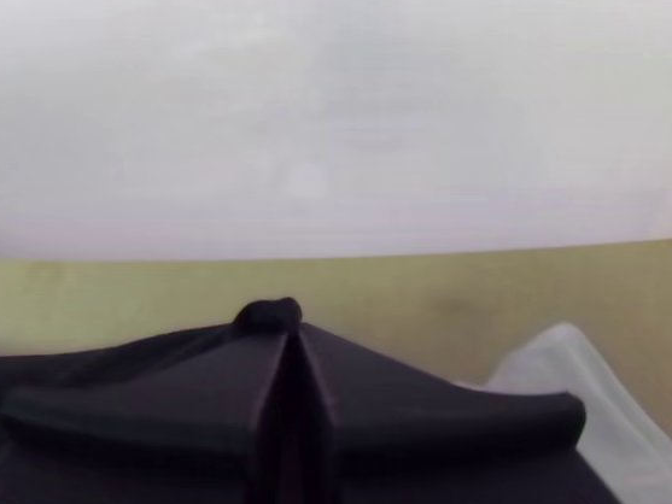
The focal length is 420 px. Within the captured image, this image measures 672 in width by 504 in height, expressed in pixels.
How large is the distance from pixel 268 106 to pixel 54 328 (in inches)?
9.34

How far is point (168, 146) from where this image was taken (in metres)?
0.339

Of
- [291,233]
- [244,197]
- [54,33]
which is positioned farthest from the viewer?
[291,233]

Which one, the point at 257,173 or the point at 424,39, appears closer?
the point at 424,39

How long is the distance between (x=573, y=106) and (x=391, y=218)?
21.1 cm

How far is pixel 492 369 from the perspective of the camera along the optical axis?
22.3 cm

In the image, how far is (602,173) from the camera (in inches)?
14.27

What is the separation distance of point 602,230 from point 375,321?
1.193 ft

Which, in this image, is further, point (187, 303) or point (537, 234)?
point (537, 234)

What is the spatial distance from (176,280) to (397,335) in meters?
0.150

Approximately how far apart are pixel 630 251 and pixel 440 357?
176mm

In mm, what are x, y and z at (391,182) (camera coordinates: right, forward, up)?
(52, 378, 64)

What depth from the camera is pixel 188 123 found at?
1.049 ft

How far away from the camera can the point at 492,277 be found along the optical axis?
0.258 m

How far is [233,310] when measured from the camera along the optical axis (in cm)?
25.4

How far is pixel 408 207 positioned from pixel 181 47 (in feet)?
0.841

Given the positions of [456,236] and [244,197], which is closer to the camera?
[244,197]

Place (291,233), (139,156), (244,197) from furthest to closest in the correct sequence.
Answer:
(291,233)
(244,197)
(139,156)

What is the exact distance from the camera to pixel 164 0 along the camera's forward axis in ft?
0.747

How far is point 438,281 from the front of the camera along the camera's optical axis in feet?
0.850

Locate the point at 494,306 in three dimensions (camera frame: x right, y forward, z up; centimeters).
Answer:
(9.9, 24.6, -3.5)

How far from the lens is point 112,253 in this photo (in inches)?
18.44

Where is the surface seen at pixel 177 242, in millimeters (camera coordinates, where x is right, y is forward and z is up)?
(-179, 449, 9)
